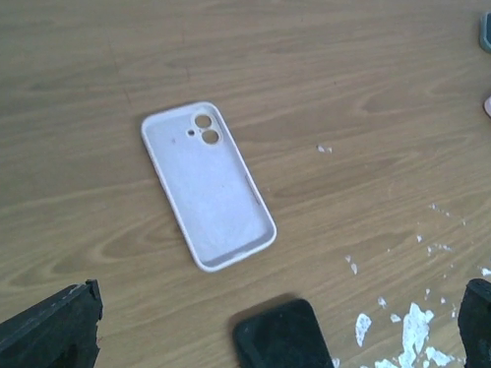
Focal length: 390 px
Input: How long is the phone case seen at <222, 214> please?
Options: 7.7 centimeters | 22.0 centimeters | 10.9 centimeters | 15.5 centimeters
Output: 15.5 centimeters
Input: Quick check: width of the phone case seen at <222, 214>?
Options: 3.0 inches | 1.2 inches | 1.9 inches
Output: 3.0 inches
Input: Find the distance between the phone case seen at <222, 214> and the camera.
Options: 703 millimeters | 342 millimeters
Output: 342 millimeters
